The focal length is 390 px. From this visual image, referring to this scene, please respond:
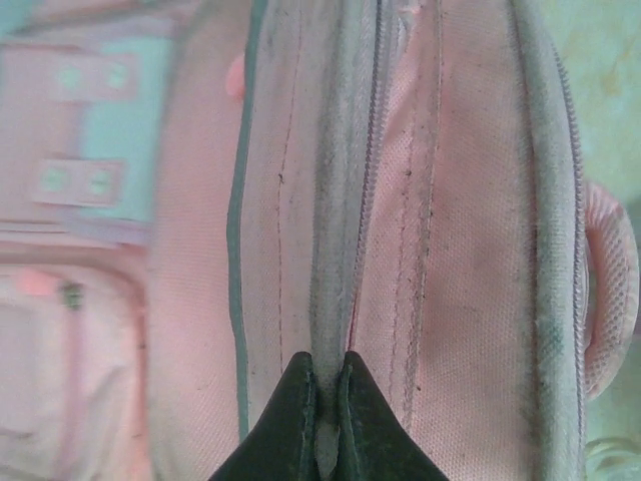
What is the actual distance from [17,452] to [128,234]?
149mm

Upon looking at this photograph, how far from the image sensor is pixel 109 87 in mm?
263

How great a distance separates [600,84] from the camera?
0.955 ft

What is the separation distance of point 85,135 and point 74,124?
11 millimetres

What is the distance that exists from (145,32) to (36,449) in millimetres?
279

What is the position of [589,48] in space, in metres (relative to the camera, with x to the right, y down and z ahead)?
(0.205, -0.145, 0.293)

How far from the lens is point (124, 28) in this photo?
0.889 ft

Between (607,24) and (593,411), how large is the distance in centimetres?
28.4

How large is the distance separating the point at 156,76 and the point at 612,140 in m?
0.330

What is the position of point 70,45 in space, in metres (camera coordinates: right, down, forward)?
(-0.171, -0.134, 0.268)

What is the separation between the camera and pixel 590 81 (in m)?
0.292

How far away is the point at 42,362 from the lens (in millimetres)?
234

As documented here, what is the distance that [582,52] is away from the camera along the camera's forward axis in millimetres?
294

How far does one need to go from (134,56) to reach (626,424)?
421mm

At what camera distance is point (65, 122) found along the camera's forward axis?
0.262 metres

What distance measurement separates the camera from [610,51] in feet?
0.959

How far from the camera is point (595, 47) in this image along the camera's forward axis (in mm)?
293

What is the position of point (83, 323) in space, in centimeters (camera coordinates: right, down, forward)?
(-14.1, 5.0, 23.4)
